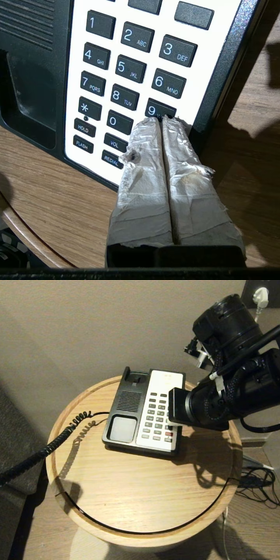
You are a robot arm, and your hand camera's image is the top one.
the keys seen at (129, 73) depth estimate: 12 centimetres
